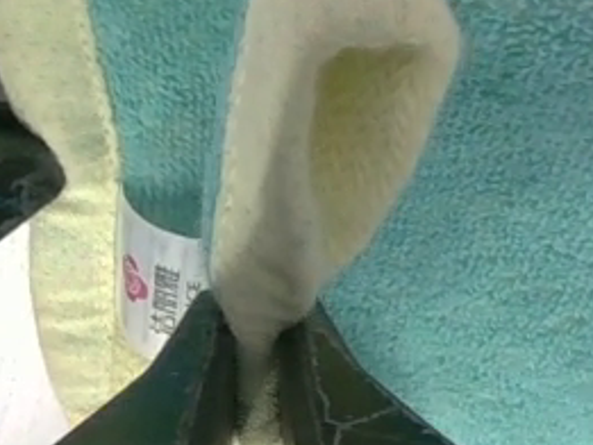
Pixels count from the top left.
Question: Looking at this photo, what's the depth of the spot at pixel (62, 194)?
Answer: 161 millimeters.

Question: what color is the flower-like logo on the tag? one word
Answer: Pink

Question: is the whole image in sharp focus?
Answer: No, it's fairly soft overall, and the raised fold nearest the camera is noticeably blurry.

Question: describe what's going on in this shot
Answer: A close-up wrist view shows dark gripper fingers at the bottom closed around a pale yellow edge of a teal terry fabric. The edge is pulled up into a fold in front of the camera. A printed tag is sewn in on the left, and another dark object pokes in at the left edge.

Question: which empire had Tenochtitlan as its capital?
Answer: Tenochtitlan was the capital of the Aztec Empire.

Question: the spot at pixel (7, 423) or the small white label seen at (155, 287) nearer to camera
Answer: The small white label seen at (155, 287).

